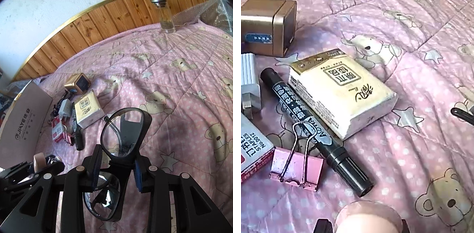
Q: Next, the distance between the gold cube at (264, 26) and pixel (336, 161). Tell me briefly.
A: Best guess: 14.4 centimeters.
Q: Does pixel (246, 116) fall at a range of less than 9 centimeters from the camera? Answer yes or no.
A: no
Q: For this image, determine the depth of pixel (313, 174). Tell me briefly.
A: 15.8 centimeters, roughly.
